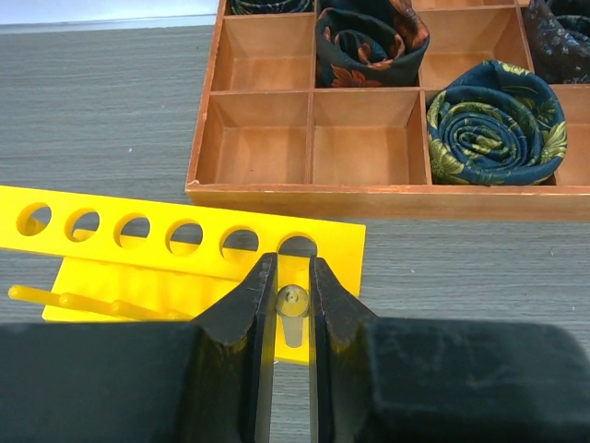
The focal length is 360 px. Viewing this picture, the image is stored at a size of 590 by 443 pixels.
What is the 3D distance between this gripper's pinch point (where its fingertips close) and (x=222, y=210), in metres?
0.069

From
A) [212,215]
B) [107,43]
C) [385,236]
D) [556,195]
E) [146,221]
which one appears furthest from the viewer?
[107,43]

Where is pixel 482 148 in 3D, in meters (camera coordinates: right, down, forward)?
(0.135, -0.054, 0.257)

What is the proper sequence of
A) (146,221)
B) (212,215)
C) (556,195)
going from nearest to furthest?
(212,215) < (556,195) < (146,221)

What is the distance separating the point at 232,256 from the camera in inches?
7.77

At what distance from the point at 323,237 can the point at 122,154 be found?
0.238 metres

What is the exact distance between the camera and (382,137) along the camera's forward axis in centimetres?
31.2

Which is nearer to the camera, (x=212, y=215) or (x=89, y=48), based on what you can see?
(x=212, y=215)

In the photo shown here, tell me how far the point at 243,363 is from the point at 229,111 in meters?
0.283

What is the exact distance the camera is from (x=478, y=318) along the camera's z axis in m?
0.255

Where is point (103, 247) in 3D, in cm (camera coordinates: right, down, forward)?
(-10.8, 1.4, 20.2)

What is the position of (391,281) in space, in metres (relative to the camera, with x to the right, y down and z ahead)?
(0.072, 0.043, 0.270)

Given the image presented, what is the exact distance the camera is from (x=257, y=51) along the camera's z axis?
1.146 feet

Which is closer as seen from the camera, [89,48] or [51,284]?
[51,284]

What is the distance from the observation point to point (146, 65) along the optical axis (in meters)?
0.372

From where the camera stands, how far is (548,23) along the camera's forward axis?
0.258 meters

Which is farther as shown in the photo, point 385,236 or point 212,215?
point 385,236

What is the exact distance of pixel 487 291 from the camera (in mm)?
261

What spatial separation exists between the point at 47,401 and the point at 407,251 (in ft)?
0.882

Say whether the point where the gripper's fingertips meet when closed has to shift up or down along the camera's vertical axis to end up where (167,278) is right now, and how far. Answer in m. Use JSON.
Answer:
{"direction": "down", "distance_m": 0.025}

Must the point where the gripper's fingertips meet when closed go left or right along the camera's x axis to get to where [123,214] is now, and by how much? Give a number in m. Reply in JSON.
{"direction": "left", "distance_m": 0.097}

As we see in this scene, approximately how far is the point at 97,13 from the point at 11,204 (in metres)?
0.304

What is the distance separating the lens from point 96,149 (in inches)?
13.35

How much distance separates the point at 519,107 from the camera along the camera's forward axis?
25.2 centimetres

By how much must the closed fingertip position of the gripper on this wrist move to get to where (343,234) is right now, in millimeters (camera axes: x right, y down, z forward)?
(28, -11, 40)

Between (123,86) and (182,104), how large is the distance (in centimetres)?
7.2

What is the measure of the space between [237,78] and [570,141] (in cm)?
29.7
